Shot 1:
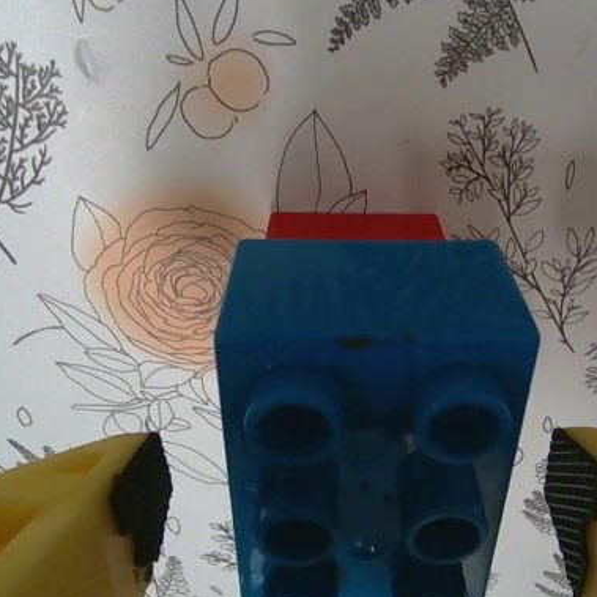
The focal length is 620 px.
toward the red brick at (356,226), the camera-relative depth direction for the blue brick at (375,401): farther
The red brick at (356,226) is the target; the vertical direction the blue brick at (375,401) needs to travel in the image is up.
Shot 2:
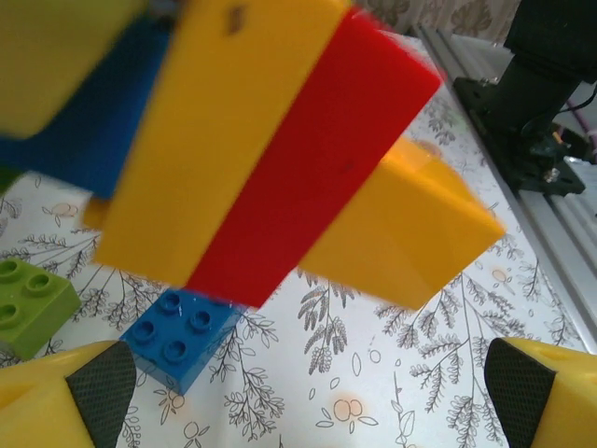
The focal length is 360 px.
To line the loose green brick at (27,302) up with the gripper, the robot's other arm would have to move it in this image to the right.
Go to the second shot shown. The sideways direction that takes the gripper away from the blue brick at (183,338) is right.
